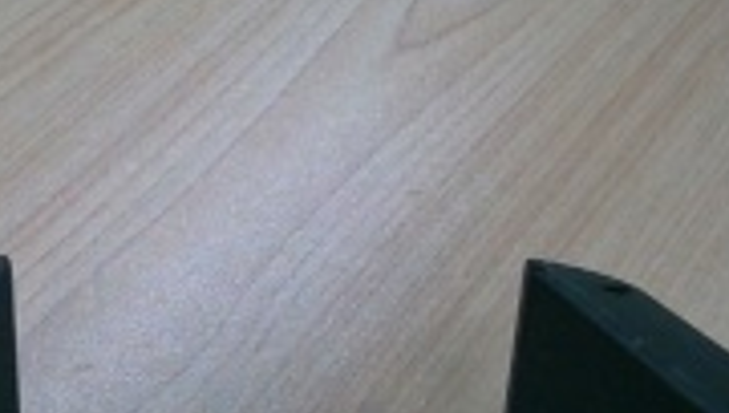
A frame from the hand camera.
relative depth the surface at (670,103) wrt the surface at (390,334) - 3.3 cm
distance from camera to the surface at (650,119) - 16.4 cm
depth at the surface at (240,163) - 15.1 cm
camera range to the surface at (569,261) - 14.6 cm
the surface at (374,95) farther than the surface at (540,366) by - 6.6 cm
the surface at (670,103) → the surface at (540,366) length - 8.6 cm
